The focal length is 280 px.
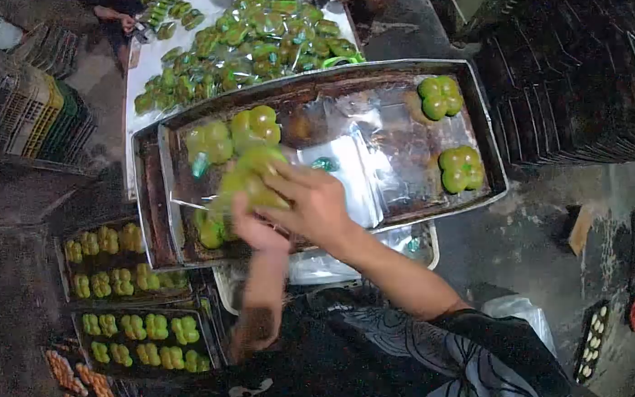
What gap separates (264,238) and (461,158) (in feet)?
1.751

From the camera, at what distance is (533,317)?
3.256 feet

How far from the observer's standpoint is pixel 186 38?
3.844 feet

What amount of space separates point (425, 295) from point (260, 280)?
218 mm

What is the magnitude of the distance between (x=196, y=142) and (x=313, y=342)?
54.1 centimetres

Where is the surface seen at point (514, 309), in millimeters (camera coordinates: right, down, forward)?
(991, 539, 1059)

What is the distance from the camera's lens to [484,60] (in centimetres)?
123.7

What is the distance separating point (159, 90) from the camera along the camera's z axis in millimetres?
1109

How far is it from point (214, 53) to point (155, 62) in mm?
460

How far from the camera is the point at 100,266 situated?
3.182ft

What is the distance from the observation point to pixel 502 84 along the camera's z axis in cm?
120.8

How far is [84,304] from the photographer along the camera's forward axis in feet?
3.085

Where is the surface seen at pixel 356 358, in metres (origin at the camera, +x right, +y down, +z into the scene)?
(0.052, 0.207, 0.320)

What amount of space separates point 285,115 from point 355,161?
0.200 m

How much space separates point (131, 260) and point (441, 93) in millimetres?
1284

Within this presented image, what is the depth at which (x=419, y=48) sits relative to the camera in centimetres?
153.1

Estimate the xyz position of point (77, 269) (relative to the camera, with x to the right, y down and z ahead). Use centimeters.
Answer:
(-118.5, 34.0, 97.0)

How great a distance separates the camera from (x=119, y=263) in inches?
38.55
